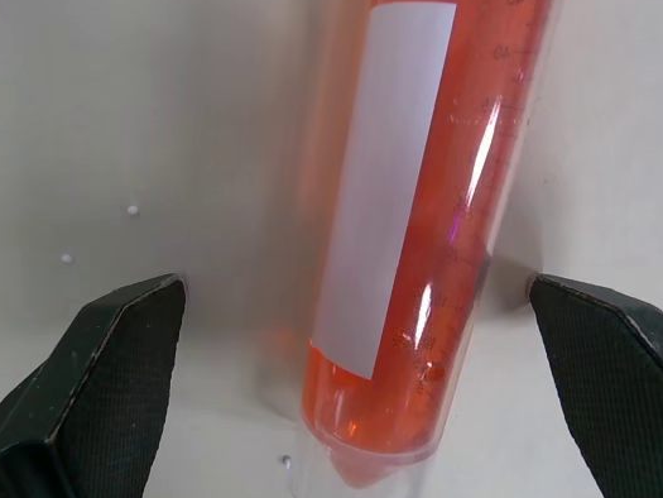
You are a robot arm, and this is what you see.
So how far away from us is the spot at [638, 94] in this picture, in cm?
9.7 centimeters
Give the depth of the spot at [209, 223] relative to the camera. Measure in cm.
10.1 centimeters
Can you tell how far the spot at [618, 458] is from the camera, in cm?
7.3 centimeters
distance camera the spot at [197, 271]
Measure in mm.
104 millimeters
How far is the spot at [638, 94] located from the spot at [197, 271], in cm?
9.4 centimeters
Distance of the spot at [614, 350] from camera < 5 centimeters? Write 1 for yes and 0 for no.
0
